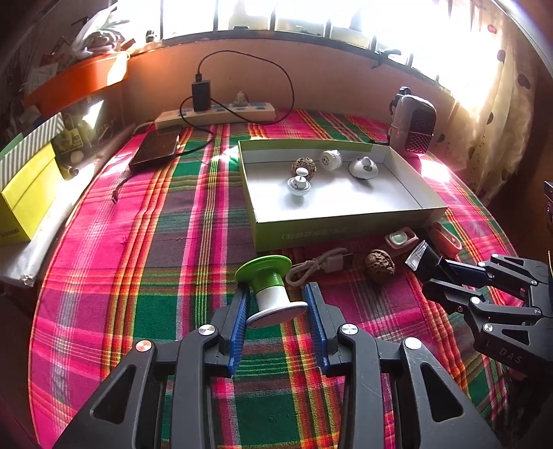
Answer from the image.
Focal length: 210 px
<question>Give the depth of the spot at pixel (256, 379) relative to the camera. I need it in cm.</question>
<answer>11.4 cm</answer>
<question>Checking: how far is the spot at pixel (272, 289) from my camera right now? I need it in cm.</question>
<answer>10.7 cm</answer>
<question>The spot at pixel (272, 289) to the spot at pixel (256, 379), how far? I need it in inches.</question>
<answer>2.6 in</answer>
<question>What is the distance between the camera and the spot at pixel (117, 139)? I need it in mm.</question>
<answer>354 mm</answer>
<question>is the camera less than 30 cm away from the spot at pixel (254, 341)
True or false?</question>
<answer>true</answer>
